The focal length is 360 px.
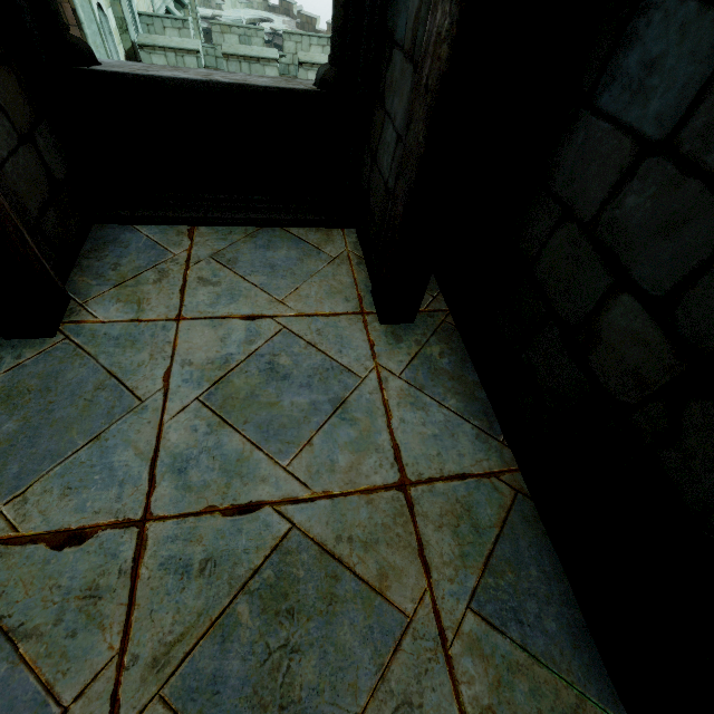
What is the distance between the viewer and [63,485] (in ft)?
5.30

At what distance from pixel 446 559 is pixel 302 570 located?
652 mm

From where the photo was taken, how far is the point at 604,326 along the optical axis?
4.55 ft

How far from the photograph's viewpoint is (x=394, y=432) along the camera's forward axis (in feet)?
6.53

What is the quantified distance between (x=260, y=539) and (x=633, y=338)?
1695mm

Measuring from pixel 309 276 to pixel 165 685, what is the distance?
2.29 m

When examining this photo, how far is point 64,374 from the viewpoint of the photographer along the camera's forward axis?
76.6 inches

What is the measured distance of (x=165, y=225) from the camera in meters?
2.82

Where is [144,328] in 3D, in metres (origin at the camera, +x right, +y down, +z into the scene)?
(-1.31, -0.18, 2.20)

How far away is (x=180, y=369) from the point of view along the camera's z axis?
2055mm

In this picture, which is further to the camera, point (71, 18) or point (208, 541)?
point (71, 18)

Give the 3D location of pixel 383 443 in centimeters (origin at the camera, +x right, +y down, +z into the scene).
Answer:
(14, 47, 194)

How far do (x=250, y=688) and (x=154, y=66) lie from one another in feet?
12.1

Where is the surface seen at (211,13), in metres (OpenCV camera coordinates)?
(-16.06, -37.84, 39.38)

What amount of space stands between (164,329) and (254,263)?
0.83 meters

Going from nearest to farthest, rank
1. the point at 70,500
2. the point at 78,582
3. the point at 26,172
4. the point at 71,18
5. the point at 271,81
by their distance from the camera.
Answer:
1. the point at 78,582
2. the point at 70,500
3. the point at 26,172
4. the point at 271,81
5. the point at 71,18

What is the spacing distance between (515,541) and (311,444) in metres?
1.10

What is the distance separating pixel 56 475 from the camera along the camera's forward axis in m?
1.64

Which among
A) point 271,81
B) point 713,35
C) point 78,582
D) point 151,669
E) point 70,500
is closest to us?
point 713,35

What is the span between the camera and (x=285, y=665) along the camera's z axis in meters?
1.34

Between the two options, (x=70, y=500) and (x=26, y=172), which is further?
(x=26, y=172)

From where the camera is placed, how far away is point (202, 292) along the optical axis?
96.0 inches

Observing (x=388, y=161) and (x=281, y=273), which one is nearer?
(x=388, y=161)
